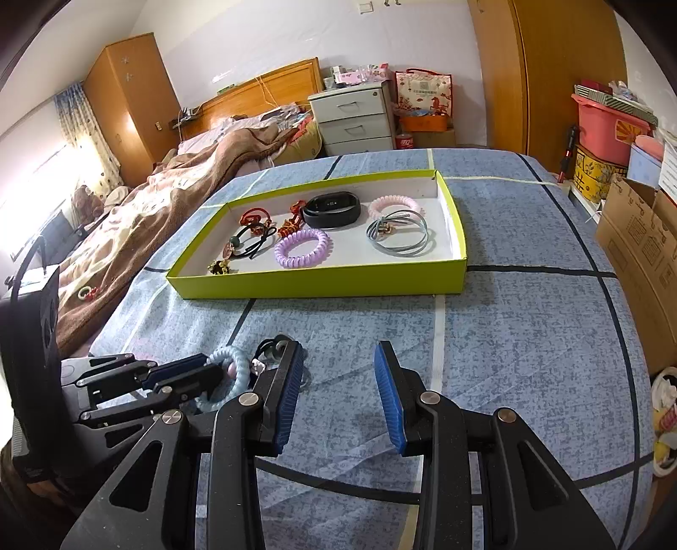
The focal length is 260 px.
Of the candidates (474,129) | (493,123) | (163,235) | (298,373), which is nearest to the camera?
(298,373)

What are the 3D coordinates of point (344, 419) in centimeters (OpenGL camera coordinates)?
(0.4, -7.7, -13.4)

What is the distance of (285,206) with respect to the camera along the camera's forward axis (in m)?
0.31

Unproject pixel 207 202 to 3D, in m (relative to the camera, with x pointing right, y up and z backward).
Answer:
(-0.249, 0.157, -0.441)

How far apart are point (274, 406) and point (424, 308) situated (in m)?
0.13

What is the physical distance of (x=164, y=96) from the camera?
1.51 meters

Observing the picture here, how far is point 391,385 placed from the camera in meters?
0.09

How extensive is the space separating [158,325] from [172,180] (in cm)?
116.8

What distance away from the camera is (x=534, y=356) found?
0.404 feet

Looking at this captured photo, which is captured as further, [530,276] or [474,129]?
[474,129]

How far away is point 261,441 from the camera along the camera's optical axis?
2.46 inches

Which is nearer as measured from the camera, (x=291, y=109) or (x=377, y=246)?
(x=377, y=246)

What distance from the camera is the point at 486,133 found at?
1306mm

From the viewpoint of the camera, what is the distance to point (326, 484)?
108 millimetres

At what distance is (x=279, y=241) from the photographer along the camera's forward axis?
0.27 meters

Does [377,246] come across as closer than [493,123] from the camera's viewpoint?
Yes

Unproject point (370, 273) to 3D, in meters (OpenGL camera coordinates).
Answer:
(0.022, 0.007, -0.172)

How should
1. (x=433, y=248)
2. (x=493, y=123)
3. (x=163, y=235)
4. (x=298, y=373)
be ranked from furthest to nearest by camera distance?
(x=493, y=123) → (x=163, y=235) → (x=433, y=248) → (x=298, y=373)

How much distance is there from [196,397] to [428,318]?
0.558ft

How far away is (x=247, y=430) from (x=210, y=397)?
4.66 inches

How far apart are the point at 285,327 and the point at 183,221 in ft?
2.06

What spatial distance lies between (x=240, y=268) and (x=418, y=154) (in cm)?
31.1

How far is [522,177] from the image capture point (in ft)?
0.85
